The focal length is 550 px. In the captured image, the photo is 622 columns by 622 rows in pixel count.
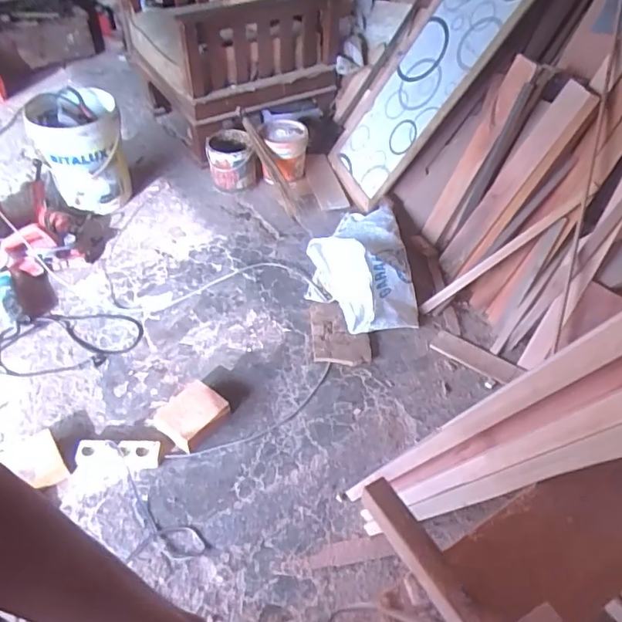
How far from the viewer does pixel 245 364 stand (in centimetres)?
160.8

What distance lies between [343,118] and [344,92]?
0.352 feet

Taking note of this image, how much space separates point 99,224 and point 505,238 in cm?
138.4

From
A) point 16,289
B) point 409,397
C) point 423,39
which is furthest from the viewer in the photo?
point 423,39

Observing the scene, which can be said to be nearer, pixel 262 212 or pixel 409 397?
pixel 409 397

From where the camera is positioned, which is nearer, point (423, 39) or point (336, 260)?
point (336, 260)

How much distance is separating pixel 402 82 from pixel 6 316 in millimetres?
1551

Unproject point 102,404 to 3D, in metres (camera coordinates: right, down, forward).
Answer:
(-0.570, 0.256, 1.500)

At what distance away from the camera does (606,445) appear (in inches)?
22.70

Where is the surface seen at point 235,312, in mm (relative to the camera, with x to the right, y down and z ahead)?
(-238, 4, 1739)

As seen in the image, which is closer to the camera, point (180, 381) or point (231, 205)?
point (180, 381)

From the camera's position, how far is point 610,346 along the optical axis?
533 millimetres

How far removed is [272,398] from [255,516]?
1.084ft

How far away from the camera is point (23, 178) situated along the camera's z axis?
2171mm

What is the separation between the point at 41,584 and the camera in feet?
1.37

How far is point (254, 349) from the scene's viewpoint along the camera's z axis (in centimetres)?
164.3

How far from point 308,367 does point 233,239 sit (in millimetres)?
622

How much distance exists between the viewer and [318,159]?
2.27m

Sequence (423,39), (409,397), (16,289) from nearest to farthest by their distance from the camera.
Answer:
1. (409,397)
2. (16,289)
3. (423,39)

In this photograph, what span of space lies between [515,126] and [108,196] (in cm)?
139.7

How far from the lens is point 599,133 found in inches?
62.46

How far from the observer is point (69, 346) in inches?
63.64

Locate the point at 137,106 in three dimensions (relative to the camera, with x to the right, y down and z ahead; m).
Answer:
(-0.801, -0.944, 2.539)
